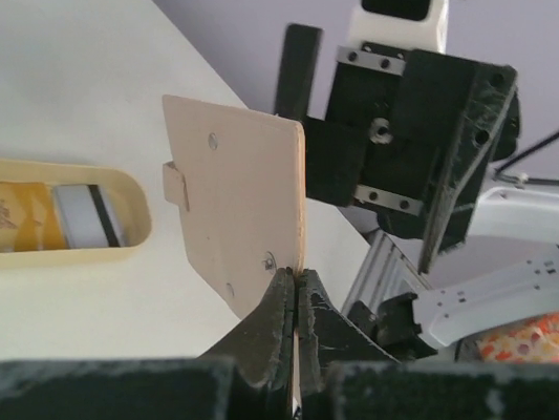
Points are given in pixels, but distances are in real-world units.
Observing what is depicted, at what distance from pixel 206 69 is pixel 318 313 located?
76.2cm

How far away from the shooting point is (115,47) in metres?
0.682

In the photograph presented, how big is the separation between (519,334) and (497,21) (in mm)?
540

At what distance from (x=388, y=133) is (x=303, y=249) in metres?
0.156

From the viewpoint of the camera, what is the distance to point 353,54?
27.0 cm

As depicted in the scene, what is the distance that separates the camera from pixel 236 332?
0.092 meters

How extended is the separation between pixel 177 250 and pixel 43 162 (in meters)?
0.182

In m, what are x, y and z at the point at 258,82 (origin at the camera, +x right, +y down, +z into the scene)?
(-0.037, -0.237, 0.851)

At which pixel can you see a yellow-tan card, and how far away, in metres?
[13, 217], 0.456 metres

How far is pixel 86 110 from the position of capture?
0.592 m

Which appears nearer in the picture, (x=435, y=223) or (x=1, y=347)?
(x=435, y=223)

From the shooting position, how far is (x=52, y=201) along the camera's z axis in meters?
0.491

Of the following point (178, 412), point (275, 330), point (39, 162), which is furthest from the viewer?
point (39, 162)

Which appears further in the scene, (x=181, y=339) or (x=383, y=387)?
(x=181, y=339)

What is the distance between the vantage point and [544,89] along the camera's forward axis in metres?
0.672

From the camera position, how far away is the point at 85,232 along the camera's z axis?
49.7 cm

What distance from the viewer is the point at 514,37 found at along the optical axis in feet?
2.144

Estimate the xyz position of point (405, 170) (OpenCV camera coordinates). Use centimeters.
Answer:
(7.8, -2.4, 27.6)
